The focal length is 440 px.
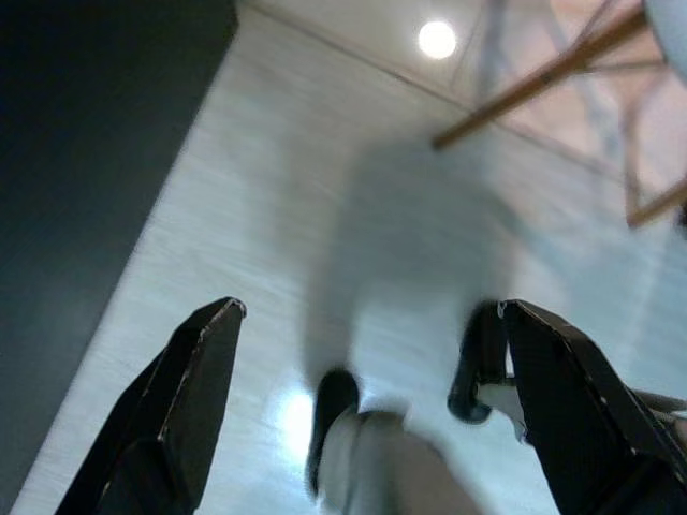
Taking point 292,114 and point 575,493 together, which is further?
point 292,114

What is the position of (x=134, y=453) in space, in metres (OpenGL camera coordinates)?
(-0.032, -0.030, -0.065)

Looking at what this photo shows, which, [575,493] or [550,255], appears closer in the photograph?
[575,493]

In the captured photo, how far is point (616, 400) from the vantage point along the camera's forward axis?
0.241 feet

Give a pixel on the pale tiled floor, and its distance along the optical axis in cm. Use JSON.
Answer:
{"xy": [268, 216], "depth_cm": 62.1}

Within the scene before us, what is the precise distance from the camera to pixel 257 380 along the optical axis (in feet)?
1.977

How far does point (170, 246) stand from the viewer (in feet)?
1.987

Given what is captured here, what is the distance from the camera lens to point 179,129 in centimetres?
60.4

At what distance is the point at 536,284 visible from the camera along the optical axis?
0.655 m

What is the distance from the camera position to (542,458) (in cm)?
8.9

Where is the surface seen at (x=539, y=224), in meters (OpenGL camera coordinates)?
(0.290, 0.046, -0.659)

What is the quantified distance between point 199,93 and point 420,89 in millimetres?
324

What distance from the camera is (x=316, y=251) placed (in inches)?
24.61

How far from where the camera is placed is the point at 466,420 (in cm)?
61.9

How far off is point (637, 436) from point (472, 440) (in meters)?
0.608

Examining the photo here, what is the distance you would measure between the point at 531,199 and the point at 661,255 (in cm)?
22.6

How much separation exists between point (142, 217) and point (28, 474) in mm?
366

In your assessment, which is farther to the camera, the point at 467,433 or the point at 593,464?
the point at 467,433
